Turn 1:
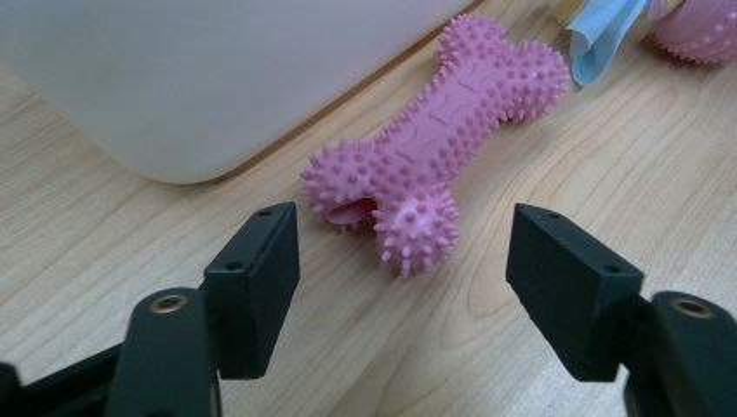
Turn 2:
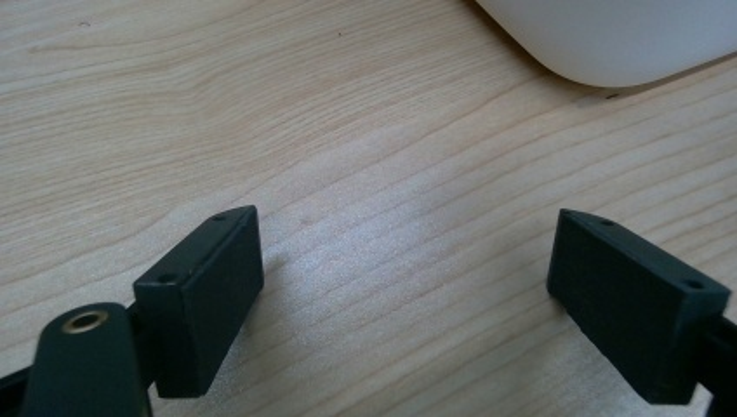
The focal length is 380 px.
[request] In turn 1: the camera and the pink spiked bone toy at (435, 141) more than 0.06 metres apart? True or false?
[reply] True.
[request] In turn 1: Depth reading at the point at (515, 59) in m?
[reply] Approx. 0.149 metres.
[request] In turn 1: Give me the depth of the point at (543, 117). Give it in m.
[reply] Approx. 0.174 metres.
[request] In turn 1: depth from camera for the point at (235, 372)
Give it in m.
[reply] Approx. 0.074 metres.
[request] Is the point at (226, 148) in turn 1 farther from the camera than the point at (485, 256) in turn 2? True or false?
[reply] True.
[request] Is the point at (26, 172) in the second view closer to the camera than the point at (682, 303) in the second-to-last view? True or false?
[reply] False.
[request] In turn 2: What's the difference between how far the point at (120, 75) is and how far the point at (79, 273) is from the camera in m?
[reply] Approx. 0.035 metres.
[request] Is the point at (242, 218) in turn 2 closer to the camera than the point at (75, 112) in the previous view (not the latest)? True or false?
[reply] True.
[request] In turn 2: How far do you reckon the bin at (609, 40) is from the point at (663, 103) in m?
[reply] Approx. 0.042 metres.
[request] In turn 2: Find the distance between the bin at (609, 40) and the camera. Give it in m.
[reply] Approx. 0.112 metres.
